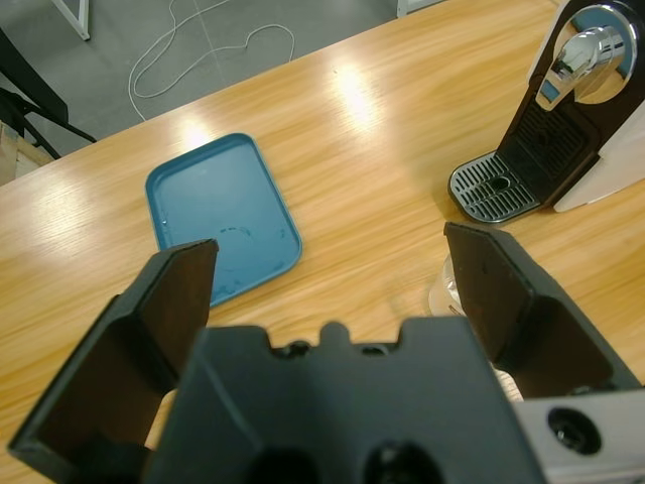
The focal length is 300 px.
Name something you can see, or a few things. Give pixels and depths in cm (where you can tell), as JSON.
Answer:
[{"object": "spout", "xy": [579, 55], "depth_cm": 19.8}, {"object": "tray", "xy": [224, 217], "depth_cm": 40.1}, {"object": "glass", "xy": [446, 290]}]

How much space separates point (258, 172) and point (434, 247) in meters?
0.257

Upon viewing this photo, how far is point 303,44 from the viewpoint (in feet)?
5.351

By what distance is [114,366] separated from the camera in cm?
6.9

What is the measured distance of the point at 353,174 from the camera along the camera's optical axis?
401 mm

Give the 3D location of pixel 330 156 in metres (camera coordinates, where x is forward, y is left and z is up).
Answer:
(0.417, -0.001, 0.146)

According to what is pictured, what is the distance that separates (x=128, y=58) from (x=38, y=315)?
7.010 ft

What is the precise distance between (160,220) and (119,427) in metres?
0.400

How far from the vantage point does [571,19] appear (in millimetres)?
205

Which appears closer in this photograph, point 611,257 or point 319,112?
point 611,257

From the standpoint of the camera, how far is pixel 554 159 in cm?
28.6

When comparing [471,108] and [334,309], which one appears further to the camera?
[471,108]

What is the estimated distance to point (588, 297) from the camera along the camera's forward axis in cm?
30.6

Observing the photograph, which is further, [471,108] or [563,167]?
[471,108]

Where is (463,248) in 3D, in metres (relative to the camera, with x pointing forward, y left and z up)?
(0.109, -0.049, 0.005)

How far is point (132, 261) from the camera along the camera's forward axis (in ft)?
1.296

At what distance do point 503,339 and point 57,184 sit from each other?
24.60 inches

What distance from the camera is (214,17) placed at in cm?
184.7
